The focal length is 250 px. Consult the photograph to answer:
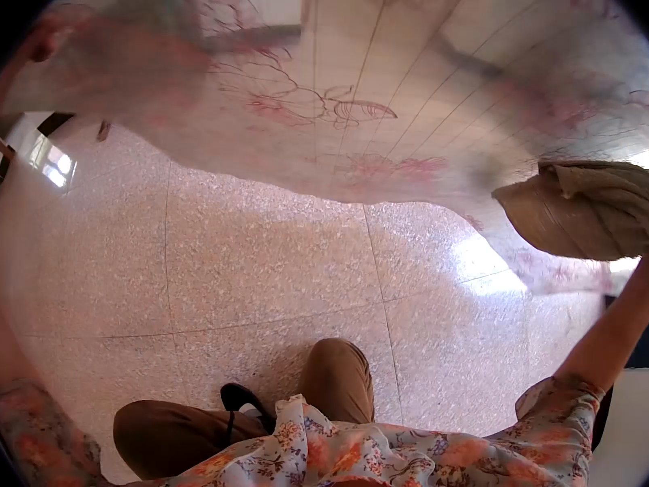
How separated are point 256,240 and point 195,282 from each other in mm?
210

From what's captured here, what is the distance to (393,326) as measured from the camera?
25.41 inches

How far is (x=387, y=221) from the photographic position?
2.371ft

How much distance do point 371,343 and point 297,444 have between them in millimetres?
510

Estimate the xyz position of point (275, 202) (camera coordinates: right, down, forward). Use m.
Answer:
(-0.140, -0.118, 0.698)

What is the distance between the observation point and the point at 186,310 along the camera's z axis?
58.9 centimetres

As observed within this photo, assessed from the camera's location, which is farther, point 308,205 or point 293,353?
point 308,205

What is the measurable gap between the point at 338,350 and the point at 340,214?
375mm

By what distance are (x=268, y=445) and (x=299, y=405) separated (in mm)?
56

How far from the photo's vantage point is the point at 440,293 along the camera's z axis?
690mm

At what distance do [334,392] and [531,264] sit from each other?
1.953 feet

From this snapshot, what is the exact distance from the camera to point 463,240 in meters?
0.75

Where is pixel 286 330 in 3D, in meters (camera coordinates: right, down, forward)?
(-0.099, 0.223, 0.614)

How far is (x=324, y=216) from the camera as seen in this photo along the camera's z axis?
2.307ft

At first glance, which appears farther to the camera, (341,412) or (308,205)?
(308,205)

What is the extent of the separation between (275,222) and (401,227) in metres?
0.37

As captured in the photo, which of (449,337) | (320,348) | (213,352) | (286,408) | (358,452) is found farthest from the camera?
(449,337)

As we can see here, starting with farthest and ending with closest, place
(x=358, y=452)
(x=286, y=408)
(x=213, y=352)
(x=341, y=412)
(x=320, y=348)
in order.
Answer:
1. (x=213, y=352)
2. (x=320, y=348)
3. (x=341, y=412)
4. (x=286, y=408)
5. (x=358, y=452)

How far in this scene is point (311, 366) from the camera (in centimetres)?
49.1

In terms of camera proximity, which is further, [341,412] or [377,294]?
[377,294]

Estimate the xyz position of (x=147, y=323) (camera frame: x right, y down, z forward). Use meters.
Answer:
(-0.520, 0.220, 0.566)

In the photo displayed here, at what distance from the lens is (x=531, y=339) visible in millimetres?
696

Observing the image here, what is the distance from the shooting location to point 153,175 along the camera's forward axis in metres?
0.67
